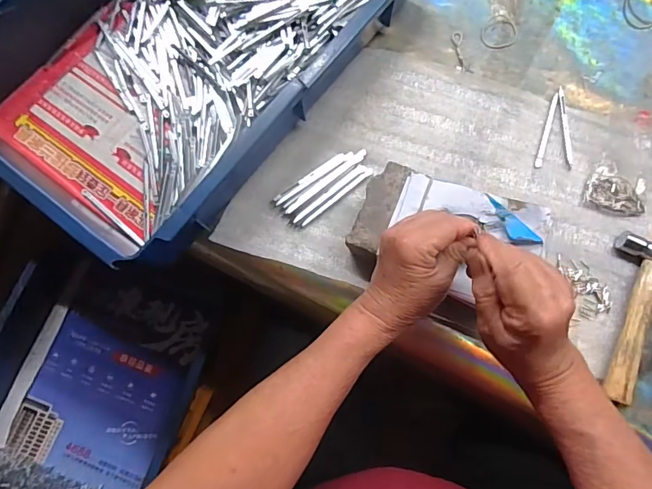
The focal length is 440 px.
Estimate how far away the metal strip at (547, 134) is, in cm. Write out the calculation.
Edge pixels: (557, 90), (537, 168)
Real span ≈ 8.5 cm
Span in pixels = sqrt((557 - 537)^2 + (168 - 90)^2) = 81 px
Depth = focal length * real span / span in pixels = 440 * 8.5 / 81 = 46.2 cm
